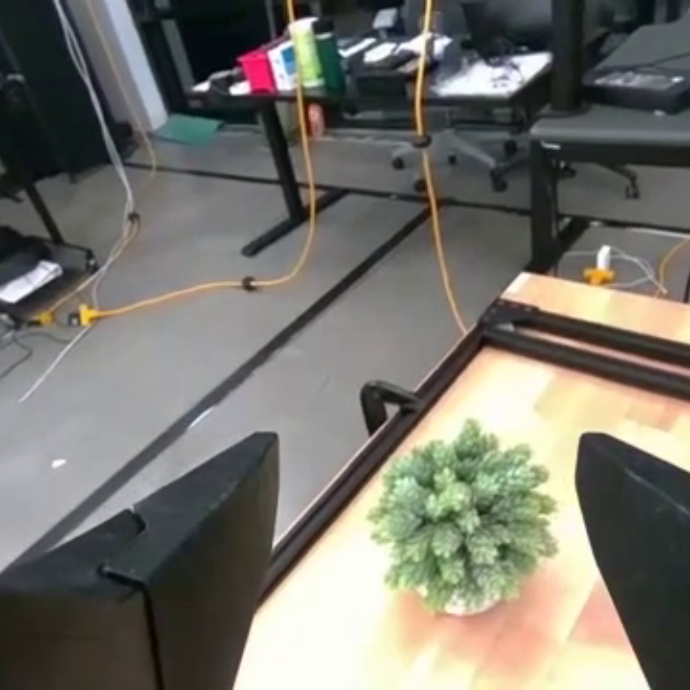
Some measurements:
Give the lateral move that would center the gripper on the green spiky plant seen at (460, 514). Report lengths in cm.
Right: 6.8 centimetres
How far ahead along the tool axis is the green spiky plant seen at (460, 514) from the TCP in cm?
29.6 centimetres
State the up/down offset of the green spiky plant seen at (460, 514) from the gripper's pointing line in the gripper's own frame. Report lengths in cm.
Down: 21.5 centimetres
